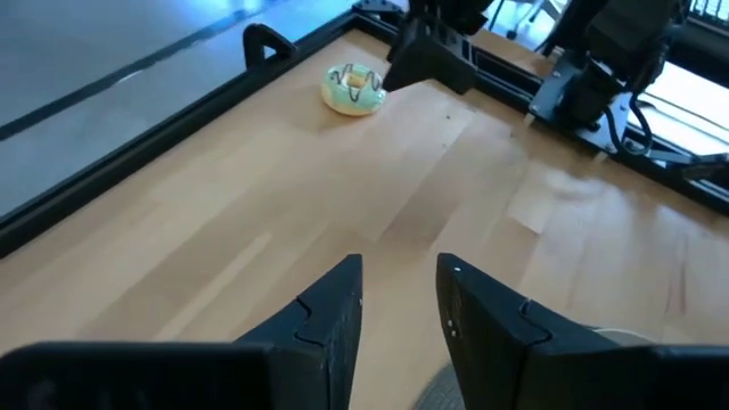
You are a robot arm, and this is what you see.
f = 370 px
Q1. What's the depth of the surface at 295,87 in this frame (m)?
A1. About 0.497 metres

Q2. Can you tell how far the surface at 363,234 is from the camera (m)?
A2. About 0.378 metres

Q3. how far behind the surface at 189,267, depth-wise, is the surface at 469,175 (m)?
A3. About 0.120 metres

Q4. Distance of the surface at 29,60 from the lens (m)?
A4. About 1.725 metres

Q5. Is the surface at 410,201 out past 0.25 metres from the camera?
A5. Yes

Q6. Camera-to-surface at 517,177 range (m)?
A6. About 0.461 metres

